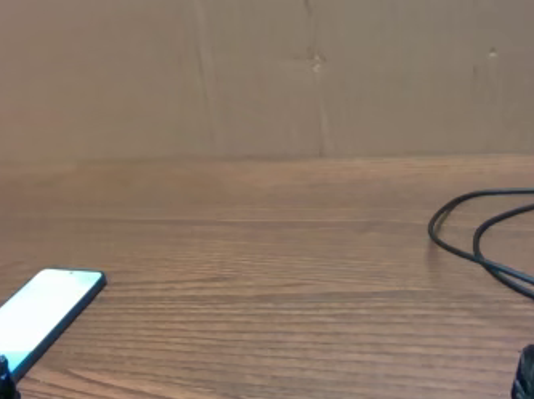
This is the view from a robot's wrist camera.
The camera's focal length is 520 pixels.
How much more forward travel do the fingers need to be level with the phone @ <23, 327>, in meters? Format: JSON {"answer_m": 0.256}
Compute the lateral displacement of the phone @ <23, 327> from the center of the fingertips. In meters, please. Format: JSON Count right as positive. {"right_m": -0.195}
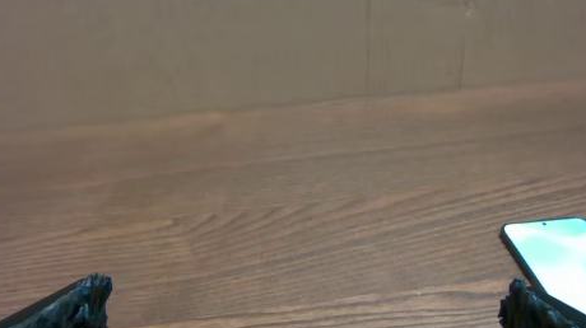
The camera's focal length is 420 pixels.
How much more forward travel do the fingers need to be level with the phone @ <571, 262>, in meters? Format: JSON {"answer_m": 0.173}
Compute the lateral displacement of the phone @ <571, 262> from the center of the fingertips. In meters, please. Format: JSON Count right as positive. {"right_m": 0.195}
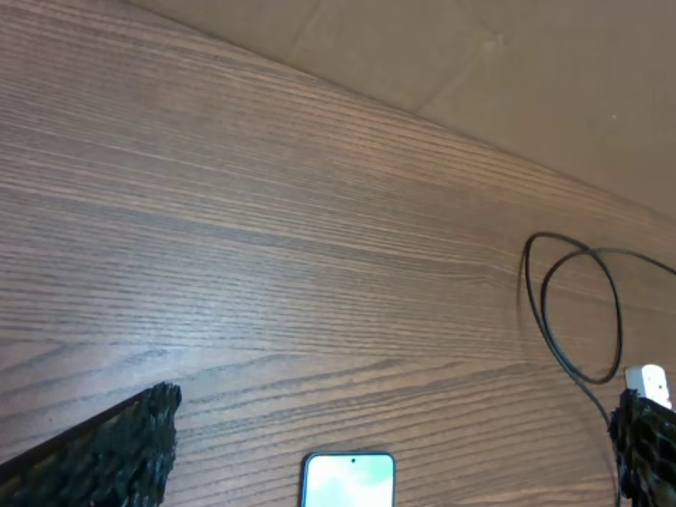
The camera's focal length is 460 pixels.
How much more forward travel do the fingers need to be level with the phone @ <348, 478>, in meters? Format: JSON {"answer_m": 0.158}
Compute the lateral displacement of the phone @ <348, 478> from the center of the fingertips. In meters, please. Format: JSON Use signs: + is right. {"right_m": -0.041}
